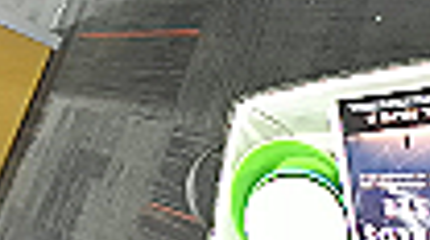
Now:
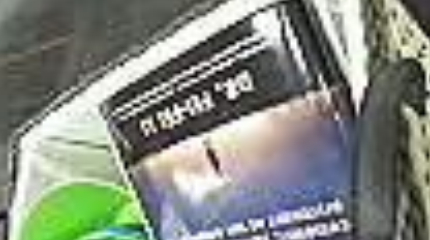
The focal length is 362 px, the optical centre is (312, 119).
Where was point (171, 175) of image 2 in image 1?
[377, 151]
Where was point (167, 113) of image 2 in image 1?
[387, 115]
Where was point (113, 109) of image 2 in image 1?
[349, 111]
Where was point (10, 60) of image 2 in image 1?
[135, 35]
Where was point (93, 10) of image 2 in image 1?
[228, 16]
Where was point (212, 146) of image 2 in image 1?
[409, 141]
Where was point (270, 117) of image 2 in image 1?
out of view
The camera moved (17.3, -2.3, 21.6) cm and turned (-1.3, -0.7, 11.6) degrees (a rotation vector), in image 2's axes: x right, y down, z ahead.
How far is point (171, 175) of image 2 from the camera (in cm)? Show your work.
In image 1: (377, 151)
Lens distortion: small
With the camera's turn undone = (377, 151) rotated by (1.3, 0.7, -11.6) degrees = (386, 129)
Disparity in x = 386 - 171 = 215 px
Pixels from centre = 386 - 312 = 74 px
Depth = (focal length * move right - pixels from centre * move ahead) / disparity = (362 * 17.3 - 74 * 21.6) / 215 = (6262.6 - 1598.4) / 215 = 4664.2 / 215 = 21.7 cm
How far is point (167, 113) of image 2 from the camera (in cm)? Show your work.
In image 1: (387, 115)
Lens distortion: small
With the camera's turn undone = (387, 115) rotated by (1.3, 0.7, -11.6) degrees = (388, 91)
Disparity in x = 388 - 167 = 221 px
Pixels from centre = 388 - 312 = 76 px
Depth = (focal length * move right - pixels from centre * move ahead) / disparity = (362 * 17.3 - 76 * 21.6) / 221 = (6262.6 - 1641.6) / 221 = 4621 / 221 = 20.9 cm
